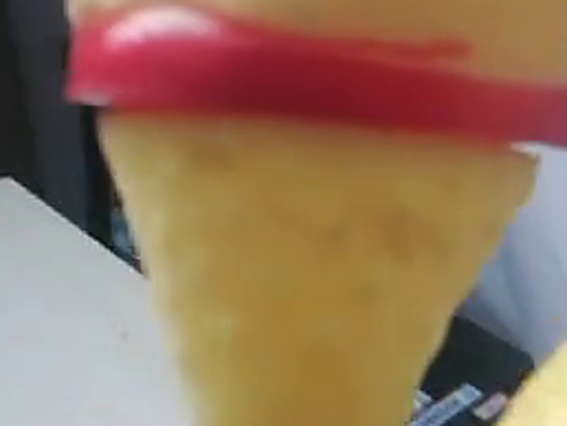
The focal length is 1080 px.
Tell me the distance from the viewpoint to the whole rubber chicken near 313,326.
Answer:
Looks like 0.081 meters.
Order the point at 115,238 and the point at 565,23 by distance to the camera: which is closest?
Answer:
That's the point at 565,23.
Give the depth of the point at 436,275 relative to the camera.
Answer:
The camera is 0.084 meters from the point at 436,275.
